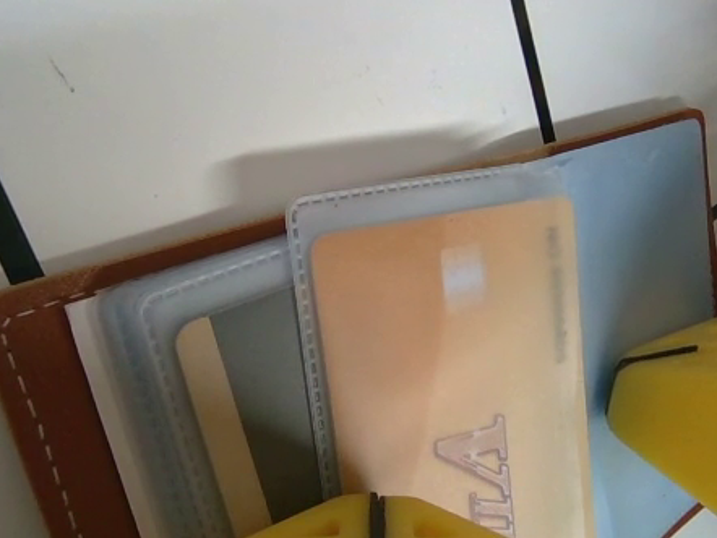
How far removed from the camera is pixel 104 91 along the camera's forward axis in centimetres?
8.3

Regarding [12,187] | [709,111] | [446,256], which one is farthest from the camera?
[709,111]

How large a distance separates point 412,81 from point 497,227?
30 mm

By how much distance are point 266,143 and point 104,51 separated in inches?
0.98

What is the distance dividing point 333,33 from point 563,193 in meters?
0.048

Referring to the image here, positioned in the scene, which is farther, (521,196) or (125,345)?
(521,196)

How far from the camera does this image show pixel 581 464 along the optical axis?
0.387ft

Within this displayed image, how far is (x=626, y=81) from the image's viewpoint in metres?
0.147

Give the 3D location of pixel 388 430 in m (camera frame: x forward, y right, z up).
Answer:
(0.095, 0.004, -0.024)

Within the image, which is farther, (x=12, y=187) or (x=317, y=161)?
(x=317, y=161)

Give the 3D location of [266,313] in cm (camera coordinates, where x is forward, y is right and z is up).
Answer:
(8.9, -1.3, -0.6)

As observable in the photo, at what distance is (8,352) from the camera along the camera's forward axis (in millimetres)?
75

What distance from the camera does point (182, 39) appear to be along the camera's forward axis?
8.9cm

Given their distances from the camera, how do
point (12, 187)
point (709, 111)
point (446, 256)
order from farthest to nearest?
1. point (709, 111)
2. point (446, 256)
3. point (12, 187)

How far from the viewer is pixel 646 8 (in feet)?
0.492

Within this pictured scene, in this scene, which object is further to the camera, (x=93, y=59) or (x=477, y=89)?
(x=477, y=89)

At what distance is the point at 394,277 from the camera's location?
0.095 m

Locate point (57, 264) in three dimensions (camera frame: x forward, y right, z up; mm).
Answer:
(81, -38, 0)

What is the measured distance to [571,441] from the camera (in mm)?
116

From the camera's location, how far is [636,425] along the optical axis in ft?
0.419

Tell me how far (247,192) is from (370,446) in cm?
4.2
